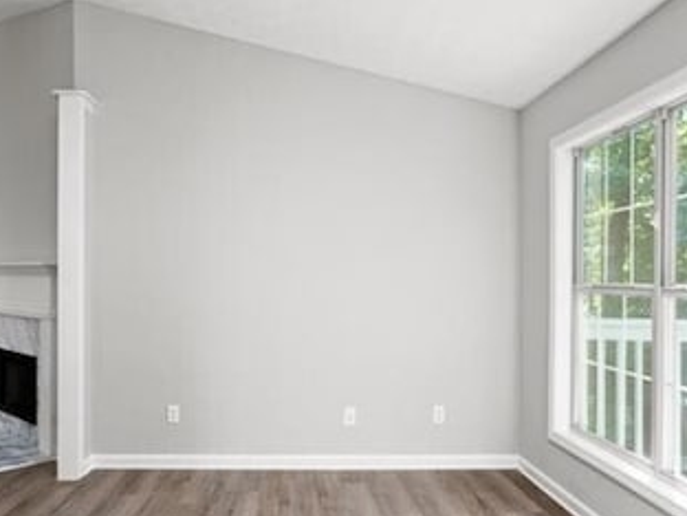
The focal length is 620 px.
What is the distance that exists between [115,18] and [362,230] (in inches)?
91.3

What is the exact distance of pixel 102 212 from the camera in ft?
14.0

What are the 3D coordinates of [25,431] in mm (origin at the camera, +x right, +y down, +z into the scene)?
(-2581, 1401, 4776)

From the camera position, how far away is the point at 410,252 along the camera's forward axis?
444 centimetres

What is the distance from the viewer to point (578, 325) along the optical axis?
3.85m

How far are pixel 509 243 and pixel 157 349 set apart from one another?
261cm

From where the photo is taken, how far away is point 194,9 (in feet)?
13.5

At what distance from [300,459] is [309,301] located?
1114mm

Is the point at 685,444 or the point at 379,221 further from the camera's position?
the point at 379,221

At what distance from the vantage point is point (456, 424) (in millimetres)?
4395

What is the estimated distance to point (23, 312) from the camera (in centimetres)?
467

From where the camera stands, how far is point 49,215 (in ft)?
16.0

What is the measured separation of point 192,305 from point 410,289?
5.06ft

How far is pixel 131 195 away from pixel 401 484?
2704 millimetres

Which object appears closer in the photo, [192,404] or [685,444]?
[685,444]

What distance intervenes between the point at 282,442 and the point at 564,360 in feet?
6.37

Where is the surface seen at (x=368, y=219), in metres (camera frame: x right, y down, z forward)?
(0.16, -0.26, 4.43)

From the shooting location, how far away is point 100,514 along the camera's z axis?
3288mm

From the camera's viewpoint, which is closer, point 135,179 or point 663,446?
point 663,446

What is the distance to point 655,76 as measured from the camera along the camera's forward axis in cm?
286

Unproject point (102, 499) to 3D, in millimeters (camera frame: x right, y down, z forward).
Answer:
(-1444, 1441, 3533)
